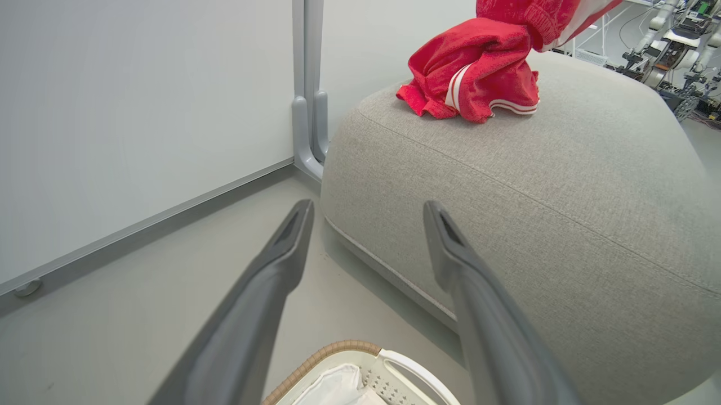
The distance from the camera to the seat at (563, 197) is 30.0 cm.
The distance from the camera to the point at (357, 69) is 71.9 cm.
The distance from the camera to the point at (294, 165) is 78.3 cm.
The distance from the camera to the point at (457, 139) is 35.4 cm.
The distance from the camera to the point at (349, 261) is 56.7 cm.
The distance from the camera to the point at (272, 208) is 64.2 cm.
